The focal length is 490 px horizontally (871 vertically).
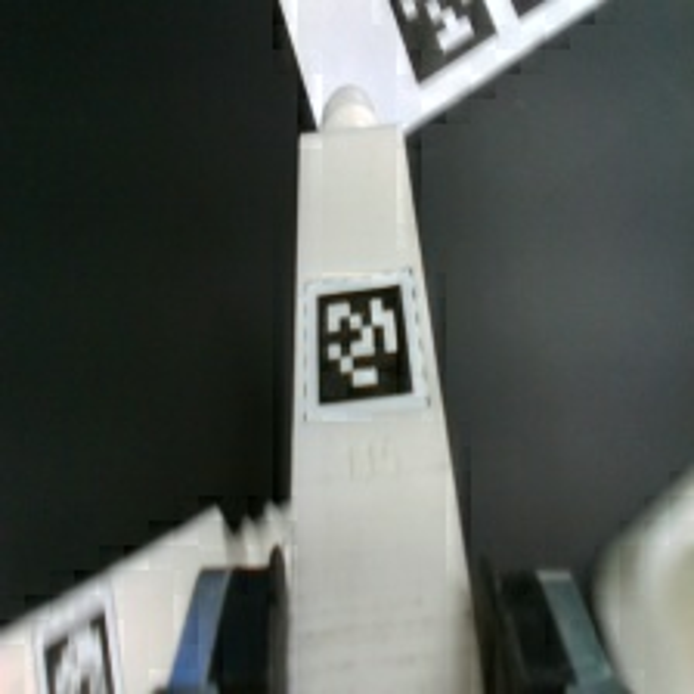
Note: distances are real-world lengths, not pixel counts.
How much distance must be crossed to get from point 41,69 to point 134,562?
15.0 centimetres

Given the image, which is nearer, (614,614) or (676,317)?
(614,614)

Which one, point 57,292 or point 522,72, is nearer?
point 57,292

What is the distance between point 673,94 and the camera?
262 millimetres

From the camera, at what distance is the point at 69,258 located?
222 millimetres

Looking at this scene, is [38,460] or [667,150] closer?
[38,460]

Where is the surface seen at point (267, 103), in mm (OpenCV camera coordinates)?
(-42, -67, 244)

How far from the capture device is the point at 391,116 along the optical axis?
247mm

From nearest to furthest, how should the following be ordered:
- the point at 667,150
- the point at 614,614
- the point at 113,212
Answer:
the point at 614,614, the point at 113,212, the point at 667,150

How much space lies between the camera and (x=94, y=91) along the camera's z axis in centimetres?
23.9

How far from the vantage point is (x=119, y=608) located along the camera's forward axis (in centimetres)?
18.4

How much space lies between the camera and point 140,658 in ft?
0.596

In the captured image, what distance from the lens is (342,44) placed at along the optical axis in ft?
0.831

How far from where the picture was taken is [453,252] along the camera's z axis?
9.27 inches

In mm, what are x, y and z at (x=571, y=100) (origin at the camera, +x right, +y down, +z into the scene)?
(115, -71, 256)

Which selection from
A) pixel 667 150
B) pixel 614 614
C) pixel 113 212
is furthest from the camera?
pixel 667 150

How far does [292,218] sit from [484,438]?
0.347 ft

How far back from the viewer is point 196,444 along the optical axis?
210mm

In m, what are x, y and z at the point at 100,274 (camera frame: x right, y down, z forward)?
(-0.113, -0.017, 0.221)

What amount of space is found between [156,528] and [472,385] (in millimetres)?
141

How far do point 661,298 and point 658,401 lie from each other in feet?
0.099

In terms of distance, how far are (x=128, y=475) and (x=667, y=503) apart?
0.767ft

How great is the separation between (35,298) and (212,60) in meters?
0.102
